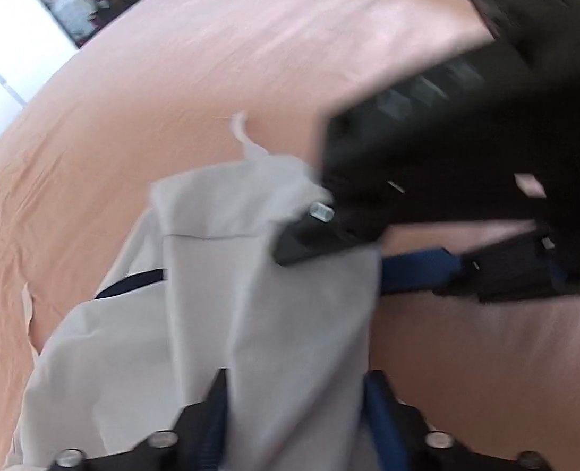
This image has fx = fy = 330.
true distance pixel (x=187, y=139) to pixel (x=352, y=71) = 132 millimetres
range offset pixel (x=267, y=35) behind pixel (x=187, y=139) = 62 millimetres
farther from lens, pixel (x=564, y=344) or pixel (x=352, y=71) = pixel (x=352, y=71)
